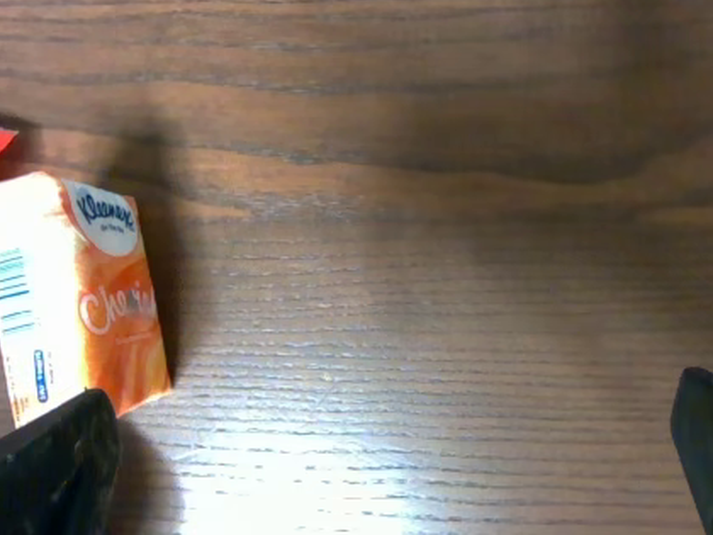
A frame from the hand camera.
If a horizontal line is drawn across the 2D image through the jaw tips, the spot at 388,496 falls below it.
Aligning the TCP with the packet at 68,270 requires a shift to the left.
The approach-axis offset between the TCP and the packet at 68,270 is 6.3 centimeters.
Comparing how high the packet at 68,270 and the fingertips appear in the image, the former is higher.
